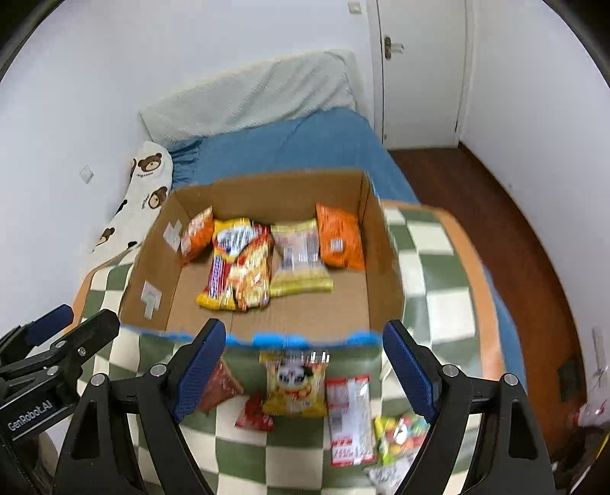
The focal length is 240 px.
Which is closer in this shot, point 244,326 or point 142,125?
point 244,326

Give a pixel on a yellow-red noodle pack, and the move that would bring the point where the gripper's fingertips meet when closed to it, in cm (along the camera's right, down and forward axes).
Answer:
(240, 267), offset (-9.0, -2.2, 20.3)

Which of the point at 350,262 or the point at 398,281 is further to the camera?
the point at 350,262

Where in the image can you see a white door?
[419, 69]

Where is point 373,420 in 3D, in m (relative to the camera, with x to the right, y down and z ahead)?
(0.092, 0.213, 0.243)

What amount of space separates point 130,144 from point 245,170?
902 mm

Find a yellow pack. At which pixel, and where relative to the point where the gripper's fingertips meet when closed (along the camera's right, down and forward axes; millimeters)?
(296,383), offset (-9, 113, 123)

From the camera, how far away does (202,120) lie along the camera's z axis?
4.298 ft

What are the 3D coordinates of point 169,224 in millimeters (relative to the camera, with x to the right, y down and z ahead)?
(-225, -56, 352)

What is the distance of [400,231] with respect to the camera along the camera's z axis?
1.277 ft

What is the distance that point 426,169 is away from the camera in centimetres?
154.3

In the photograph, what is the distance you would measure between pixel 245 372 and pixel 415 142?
2.066 meters

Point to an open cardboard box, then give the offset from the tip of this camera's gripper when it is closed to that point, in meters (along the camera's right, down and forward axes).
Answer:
[378, 248], offset (0.095, -0.048, 0.164)

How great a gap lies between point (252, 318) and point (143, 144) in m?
1.502

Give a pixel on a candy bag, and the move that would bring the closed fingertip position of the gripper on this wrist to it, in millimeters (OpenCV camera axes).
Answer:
(400,436), offset (127, 199, 94)

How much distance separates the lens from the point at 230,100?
1240mm

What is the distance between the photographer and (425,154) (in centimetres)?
164.8

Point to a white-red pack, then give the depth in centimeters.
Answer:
(349, 413), 25.2 centimeters

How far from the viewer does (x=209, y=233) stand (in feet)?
1.215

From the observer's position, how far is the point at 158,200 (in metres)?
1.057

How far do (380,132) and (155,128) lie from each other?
5.603ft

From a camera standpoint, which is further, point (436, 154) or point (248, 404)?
point (436, 154)

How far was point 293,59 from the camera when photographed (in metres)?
1.070
